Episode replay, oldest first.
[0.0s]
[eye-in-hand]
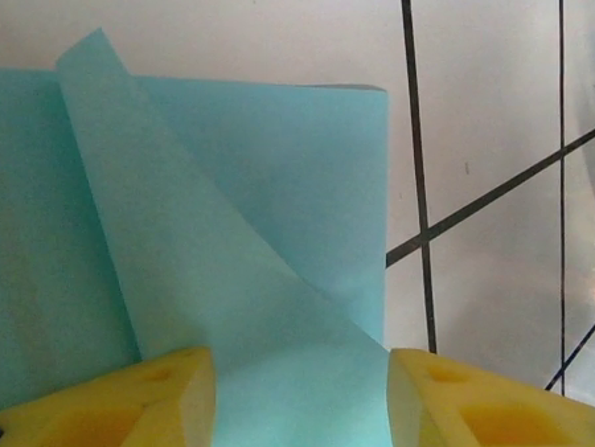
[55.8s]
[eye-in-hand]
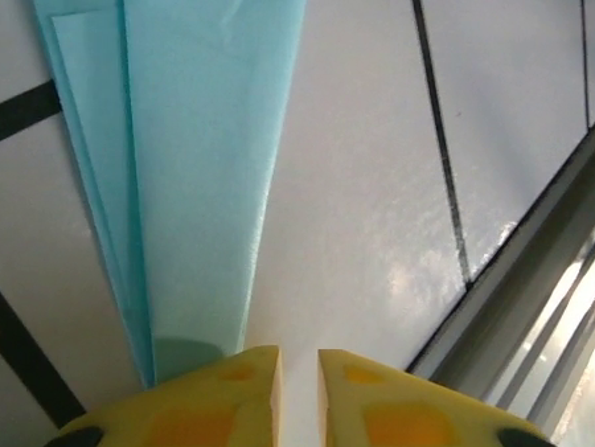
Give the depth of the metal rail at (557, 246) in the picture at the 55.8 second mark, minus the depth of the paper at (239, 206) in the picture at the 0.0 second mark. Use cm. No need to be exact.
10
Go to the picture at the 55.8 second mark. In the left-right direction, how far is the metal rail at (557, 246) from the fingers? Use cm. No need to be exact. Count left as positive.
-10
